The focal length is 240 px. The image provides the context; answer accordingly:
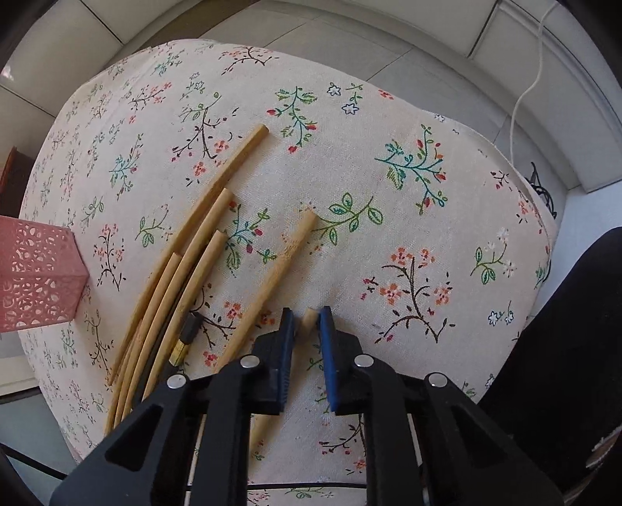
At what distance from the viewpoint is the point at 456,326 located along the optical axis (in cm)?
11.5

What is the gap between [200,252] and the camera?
13.1 cm

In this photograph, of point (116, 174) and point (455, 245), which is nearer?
point (455, 245)

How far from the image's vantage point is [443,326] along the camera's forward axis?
0.116 m

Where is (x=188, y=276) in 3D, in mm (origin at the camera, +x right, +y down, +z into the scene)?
(-71, 12, 132)

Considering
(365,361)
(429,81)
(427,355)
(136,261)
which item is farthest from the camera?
(429,81)

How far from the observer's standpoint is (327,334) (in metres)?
0.097

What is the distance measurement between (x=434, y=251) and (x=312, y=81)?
5.37 inches

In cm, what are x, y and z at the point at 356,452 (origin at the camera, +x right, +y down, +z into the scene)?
(3.2, 12.6, 11.5)

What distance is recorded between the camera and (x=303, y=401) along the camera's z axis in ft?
0.399

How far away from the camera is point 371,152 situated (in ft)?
0.414

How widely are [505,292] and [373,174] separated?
0.370ft

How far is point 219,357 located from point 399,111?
19.0 centimetres

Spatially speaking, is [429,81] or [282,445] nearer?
[282,445]

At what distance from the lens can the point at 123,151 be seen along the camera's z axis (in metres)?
0.150

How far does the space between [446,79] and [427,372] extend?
2.057 ft

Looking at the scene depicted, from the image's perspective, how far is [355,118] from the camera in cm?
12.9
